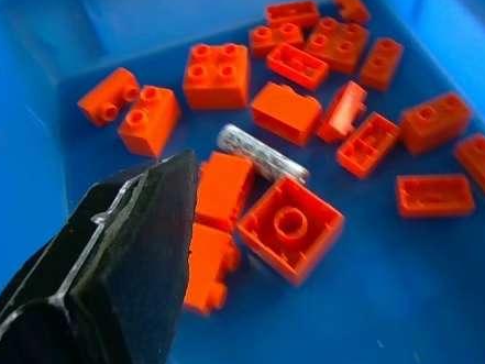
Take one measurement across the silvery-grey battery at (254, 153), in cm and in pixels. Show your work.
Actual size ~ 4.7 cm
Opposite edges: (220, 133), (302, 183)
Apparent size = sqrt((302 - 220)**2 + (183 - 133)**2) = 96 px
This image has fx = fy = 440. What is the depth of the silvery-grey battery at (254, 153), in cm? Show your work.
Distance = focal length * actual size / apparent size = 440 * 4.7 / 96 = 21.5 cm
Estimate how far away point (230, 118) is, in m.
0.23
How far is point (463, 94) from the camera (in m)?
0.23
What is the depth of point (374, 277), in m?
0.18
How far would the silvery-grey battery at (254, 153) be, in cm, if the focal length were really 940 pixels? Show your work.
Distance = focal length * actual size / apparent size = 940 * 4.7 / 96 = 46.0 cm
